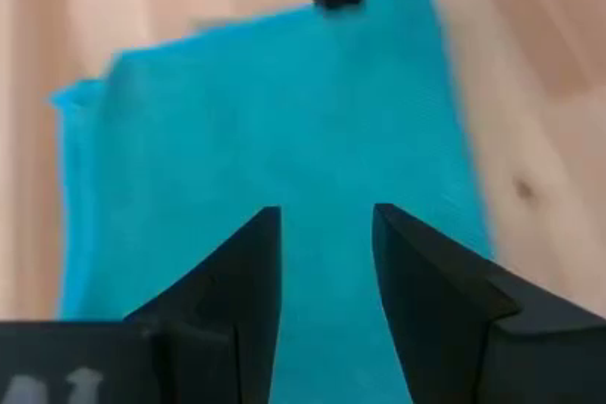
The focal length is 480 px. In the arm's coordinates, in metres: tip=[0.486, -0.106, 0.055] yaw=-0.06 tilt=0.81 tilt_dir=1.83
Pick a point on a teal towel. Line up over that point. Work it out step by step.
Teal towel: pixel (286, 109)
Spot straight below the gripper: (365, 263)
Offset right in the picture: about -0.026 m
Offset up in the picture: about 0.060 m
Picture right, in the arm's axes = (cos(yaw), sin(yaw)) = (cos(-0.06), sin(-0.06)) = (0.998, -0.060)
Picture up, in the arm's axes = (-sin(yaw), cos(yaw)) = (0.060, 0.998)
Move = offset right * picture right + offset up * picture up = -0.026 * (0.998, -0.060) + 0.060 * (0.060, 0.998) = (-0.022, 0.061) m
Goal = tip + move = (0.486, -0.106) + (-0.022, 0.061) = (0.464, -0.045) m
Length of the move = sqrt((-0.022)^2 + 0.061^2) = 0.065 m
Lined up to begin with (within 0.02 m)? 0.065 >= 0.02, so no
